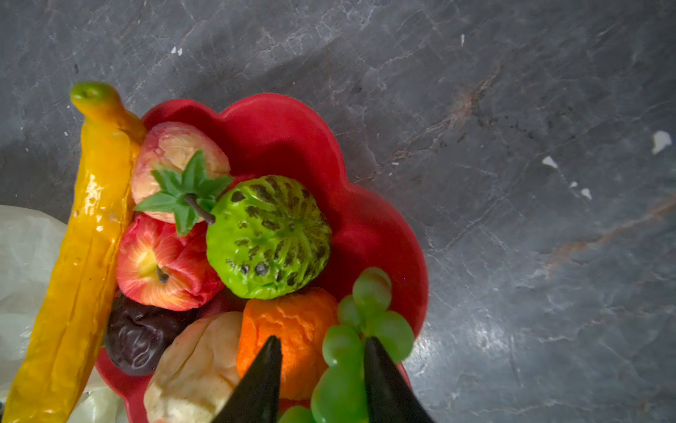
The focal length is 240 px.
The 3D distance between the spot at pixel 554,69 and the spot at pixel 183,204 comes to 216 millimetres.
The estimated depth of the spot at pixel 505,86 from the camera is 142 millimetres.
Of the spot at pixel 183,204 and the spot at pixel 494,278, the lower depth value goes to the spot at pixel 183,204.
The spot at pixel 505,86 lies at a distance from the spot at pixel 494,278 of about 110 millimetres.
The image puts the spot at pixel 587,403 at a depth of 139 millimetres.
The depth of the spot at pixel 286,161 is 157 millimetres.
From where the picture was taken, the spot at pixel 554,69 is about 135 millimetres away.
